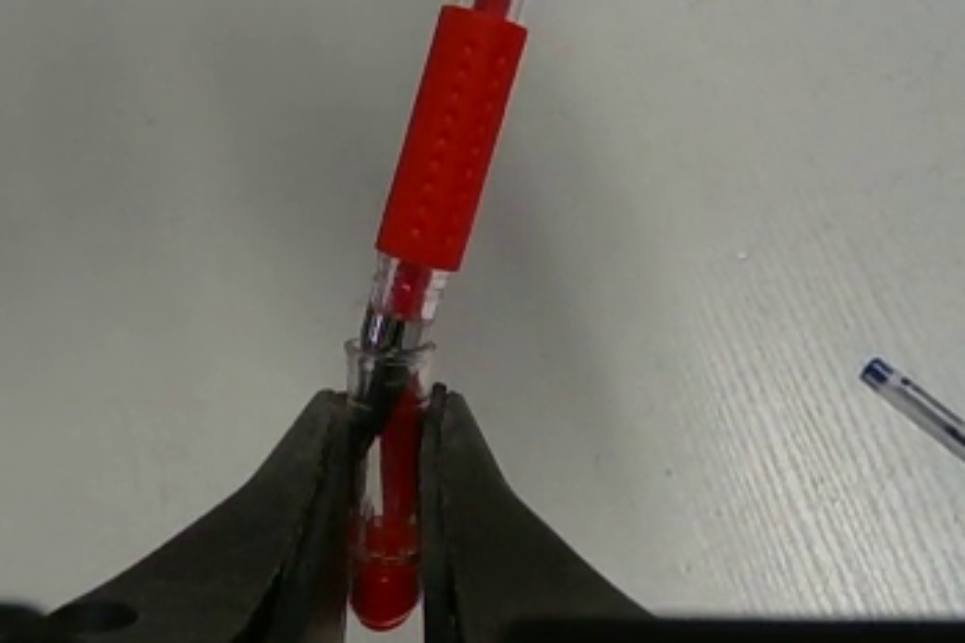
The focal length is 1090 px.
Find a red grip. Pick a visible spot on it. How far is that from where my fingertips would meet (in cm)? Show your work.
Where the fingertips would meet: at (392, 420), depth: about 14.9 cm
Red grip: at (472, 62), depth: about 11.8 cm
Ahead = object depth - fingertip depth = 11.8 - 14.9 = -3.1 cm
Right of the fingertips: about 1.0 cm
Down from the fingertips: about -4.2 cm
Straight-line distance = sqrt(ahead^2 + right^2 + down^2) = sqrt((-3.1)^2 + 1.0^2 + (-4.2)^2) = 5.3 cm
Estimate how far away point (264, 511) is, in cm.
9.9
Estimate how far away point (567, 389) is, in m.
0.417
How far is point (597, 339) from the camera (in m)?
0.421
